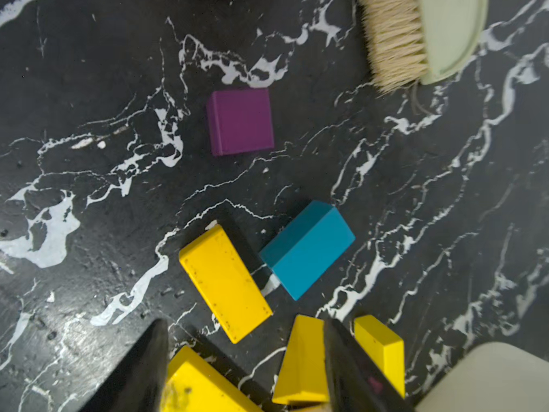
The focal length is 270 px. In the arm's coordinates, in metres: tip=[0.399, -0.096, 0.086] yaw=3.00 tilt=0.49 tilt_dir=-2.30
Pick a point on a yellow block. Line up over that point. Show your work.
Yellow block: pixel (211, 262)
Going straight down, the gripper lands at: (217, 268)
Offset right in the picture ≈ -0.004 m
Offset up in the picture ≈ 0.004 m
Picture right, in the arm's axes = (cos(yaw), sin(yaw)) = (cos(3.00), sin(3.00)) = (-0.990, 0.141)
Picture up, in the arm's axes = (-sin(yaw), cos(yaw)) = (-0.141, -0.990)
Move = offset right × picture right + offset up × picture up = -0.004 × (-0.990, 0.141) + 0.004 × (-0.141, -0.990) = (0.003, -0.005) m
Goal = tip + move = (0.399, -0.096) + (0.003, -0.005) = (0.402, -0.101) m
Distance to move = √(0.003² + (-0.005)²) = 0.006 m
Lined up to begin with (within 0.02 m)? 0.006 < 0.02, so yes
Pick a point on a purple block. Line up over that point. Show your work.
Purple block: pixel (238, 110)
Going straight down, the gripper lands at: (217, 268)
Offset right in the picture ≈ 0.008 m
Offset up in the picture ≈ 0.080 m
Picture right, in the arm's axes = (cos(yaw), sin(yaw)) = (cos(3.00), sin(3.00)) = (-0.990, 0.141)
Picture up, in the arm's axes = (-sin(yaw), cos(yaw)) = (-0.141, -0.990)
Move = offset right × picture right + offset up × picture up = 0.008 × (-0.990, 0.141) + 0.080 × (-0.141, -0.990) = (-0.019, -0.078) m
Goal = tip + move = (0.399, -0.096) + (-0.019, -0.078) = (0.380, -0.174) m
Distance to move = √((-0.019)² + (-0.078)²) = 0.080 m
Lined up to begin with (within 0.02 m)? 0.080 ≥ 0.02, so no
